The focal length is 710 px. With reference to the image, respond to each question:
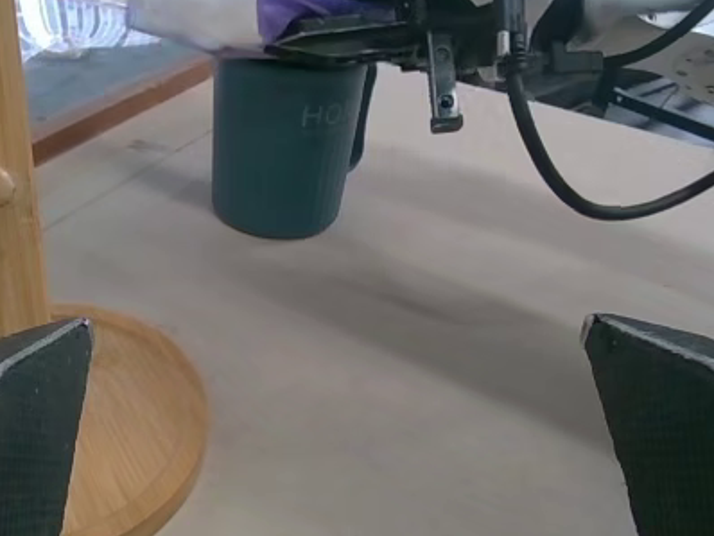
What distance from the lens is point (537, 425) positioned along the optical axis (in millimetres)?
283

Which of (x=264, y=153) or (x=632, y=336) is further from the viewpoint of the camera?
(x=264, y=153)

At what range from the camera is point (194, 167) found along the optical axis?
0.440 m

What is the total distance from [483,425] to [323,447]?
0.213ft

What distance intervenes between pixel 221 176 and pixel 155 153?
0.107 meters

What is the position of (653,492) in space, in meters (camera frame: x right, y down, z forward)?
(0.034, 0.026, 0.085)

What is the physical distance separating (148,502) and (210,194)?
0.776 feet

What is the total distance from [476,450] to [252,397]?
0.287 feet

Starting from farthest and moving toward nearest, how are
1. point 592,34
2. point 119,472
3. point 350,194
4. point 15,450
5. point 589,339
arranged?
point 350,194 > point 592,34 > point 119,472 > point 589,339 > point 15,450

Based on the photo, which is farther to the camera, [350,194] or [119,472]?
[350,194]

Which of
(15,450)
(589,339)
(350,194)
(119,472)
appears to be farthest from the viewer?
(350,194)

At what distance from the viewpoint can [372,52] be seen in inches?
11.60

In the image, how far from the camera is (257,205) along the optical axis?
0.365 meters

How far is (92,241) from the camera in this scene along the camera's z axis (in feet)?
1.165

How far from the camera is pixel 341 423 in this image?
269 millimetres

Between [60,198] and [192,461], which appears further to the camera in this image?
[60,198]

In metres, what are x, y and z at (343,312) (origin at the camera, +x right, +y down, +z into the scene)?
(-0.007, 0.021, 0.333)

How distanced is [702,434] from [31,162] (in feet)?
0.522

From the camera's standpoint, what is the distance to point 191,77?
1.779 ft

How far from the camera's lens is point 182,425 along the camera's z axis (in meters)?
0.235

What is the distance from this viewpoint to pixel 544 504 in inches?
9.75

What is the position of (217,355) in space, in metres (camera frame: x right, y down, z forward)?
(-0.059, 0.037, 0.294)

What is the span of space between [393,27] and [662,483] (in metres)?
0.232
